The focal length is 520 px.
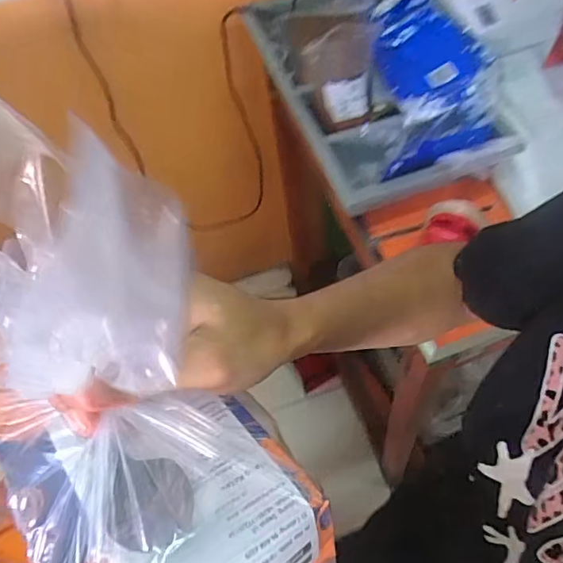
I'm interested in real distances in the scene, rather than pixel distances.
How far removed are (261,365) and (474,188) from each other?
24.90 inches

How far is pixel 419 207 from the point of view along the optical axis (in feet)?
2.603

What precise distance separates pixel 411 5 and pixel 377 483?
1.169 m

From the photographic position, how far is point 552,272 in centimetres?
37.0

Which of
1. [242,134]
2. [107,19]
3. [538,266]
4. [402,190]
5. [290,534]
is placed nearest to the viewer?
[290,534]

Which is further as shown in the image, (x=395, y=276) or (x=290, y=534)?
(x=395, y=276)

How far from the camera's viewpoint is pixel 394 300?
370 mm

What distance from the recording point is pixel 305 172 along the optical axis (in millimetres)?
1554

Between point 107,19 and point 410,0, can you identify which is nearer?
point 410,0

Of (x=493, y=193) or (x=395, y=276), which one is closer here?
(x=395, y=276)

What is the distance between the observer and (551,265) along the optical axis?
36.9cm

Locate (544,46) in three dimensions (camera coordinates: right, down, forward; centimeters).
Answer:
(44.0, -39.1, 86.7)

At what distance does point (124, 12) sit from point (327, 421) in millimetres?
1077

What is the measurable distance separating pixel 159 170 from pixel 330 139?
2.448 ft

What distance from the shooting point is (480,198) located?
0.784m

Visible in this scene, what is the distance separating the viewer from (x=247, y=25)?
3.350ft

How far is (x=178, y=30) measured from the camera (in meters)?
1.068

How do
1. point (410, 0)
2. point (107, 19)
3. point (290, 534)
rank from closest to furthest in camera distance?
point (290, 534) < point (410, 0) < point (107, 19)

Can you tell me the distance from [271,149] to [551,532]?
1231 millimetres

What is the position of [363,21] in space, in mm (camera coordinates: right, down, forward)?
(119, -371, 770)

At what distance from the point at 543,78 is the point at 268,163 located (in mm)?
772

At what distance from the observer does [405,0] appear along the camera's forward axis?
83.6 cm

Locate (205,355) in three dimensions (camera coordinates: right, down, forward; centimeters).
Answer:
(-3.3, 3.3, 23.4)
